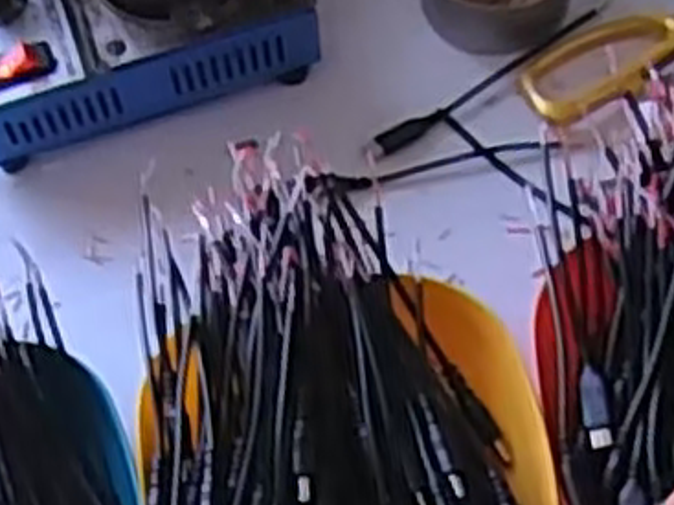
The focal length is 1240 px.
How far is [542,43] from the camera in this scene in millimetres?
534

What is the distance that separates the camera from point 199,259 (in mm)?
449

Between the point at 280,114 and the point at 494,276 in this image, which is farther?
the point at 280,114

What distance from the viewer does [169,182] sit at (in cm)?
51.2

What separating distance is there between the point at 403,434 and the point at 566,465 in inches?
2.14

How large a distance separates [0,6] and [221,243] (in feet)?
0.50

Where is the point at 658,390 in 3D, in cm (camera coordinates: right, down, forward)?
(10.6, 4.6, 41.3)

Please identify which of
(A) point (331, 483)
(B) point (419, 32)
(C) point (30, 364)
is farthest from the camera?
(B) point (419, 32)

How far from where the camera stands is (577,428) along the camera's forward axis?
1.356 ft

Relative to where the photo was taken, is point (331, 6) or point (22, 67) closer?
point (22, 67)

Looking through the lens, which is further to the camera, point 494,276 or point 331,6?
point 331,6

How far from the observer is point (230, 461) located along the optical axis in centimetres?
40.5

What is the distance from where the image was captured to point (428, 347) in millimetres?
437

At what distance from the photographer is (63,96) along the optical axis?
497mm

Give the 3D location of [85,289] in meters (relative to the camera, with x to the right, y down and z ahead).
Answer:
(-0.099, 0.014, 0.481)

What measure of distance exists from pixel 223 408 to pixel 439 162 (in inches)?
5.87

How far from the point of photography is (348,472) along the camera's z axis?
1.304 ft

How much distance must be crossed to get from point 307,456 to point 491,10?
0.752 feet

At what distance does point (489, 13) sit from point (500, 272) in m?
0.12

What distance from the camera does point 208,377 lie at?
0.43 metres

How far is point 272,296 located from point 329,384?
0.119 ft

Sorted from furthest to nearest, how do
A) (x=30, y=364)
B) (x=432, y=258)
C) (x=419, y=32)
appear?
(x=419, y=32)
(x=432, y=258)
(x=30, y=364)

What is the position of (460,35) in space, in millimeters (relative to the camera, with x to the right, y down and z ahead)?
(51, -91, 536)
